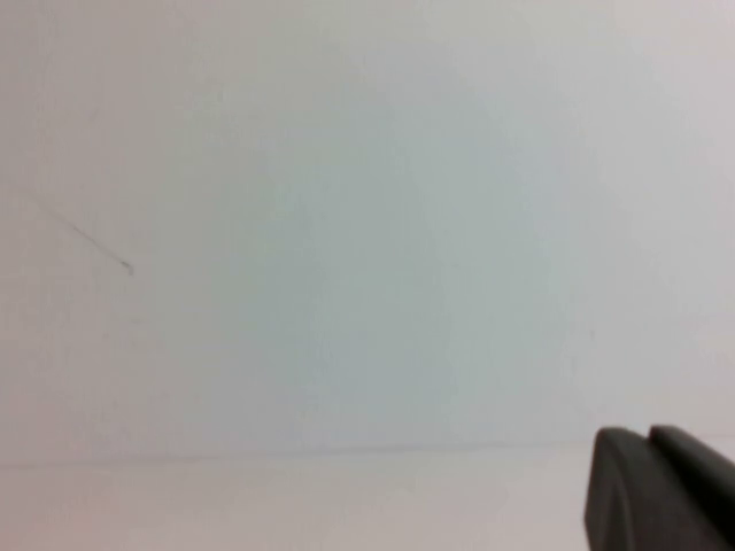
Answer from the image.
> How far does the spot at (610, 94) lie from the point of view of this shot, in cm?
53.4 centimeters
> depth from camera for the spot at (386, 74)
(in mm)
514 millimeters
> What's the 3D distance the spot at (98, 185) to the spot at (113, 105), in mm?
61 millimeters
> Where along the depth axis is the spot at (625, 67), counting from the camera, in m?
0.529 meters
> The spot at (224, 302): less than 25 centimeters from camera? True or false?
False
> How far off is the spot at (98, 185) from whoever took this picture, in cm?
52.1 centimeters
